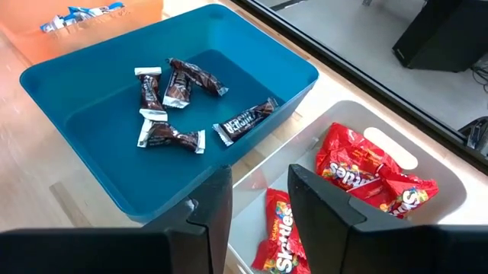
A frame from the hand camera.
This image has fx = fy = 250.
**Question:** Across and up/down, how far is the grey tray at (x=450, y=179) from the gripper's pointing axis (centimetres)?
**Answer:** The gripper should go 17.5 centimetres right and 5.8 centimetres down.

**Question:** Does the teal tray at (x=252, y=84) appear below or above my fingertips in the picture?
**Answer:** The teal tray at (x=252, y=84) appears above the fingertips in the picture.

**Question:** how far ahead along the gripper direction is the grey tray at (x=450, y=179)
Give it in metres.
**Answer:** 0.096 metres or so.

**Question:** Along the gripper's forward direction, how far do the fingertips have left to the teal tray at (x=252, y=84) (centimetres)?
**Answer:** Estimated 26.4 centimetres.

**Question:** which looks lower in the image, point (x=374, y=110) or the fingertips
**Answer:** In the image, the fingertips appear lower than point (x=374, y=110).

